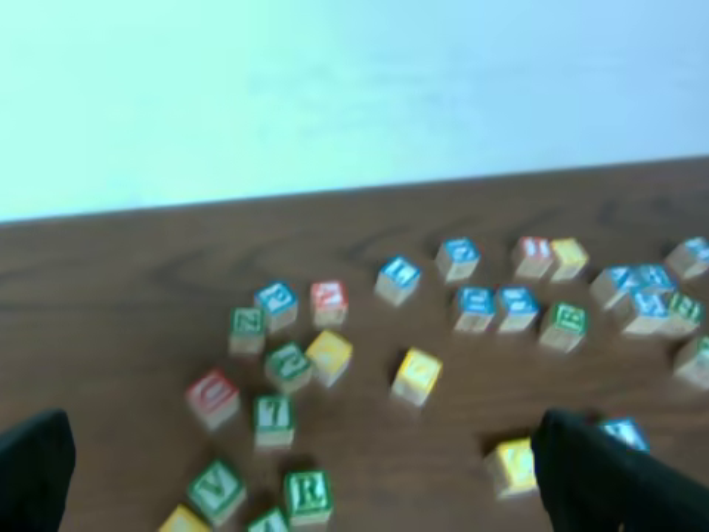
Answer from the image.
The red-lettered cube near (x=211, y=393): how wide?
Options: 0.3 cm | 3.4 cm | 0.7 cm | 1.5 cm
3.4 cm
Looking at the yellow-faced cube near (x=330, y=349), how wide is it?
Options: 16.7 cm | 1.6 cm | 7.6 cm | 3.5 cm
3.5 cm
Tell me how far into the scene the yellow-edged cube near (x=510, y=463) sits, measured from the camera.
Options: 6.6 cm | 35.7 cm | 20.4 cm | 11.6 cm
35.7 cm
